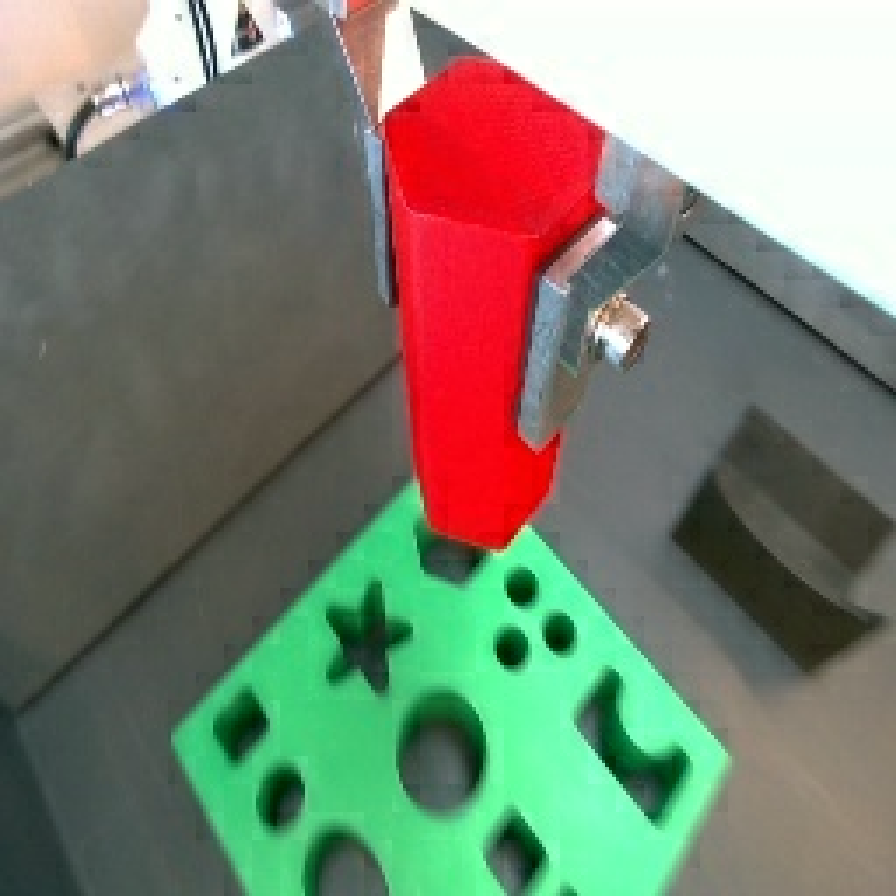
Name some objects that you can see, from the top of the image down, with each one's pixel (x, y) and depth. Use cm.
- black curved block: [771, 523]; 41.6 cm
- green board with holes: [428, 719]; 35.4 cm

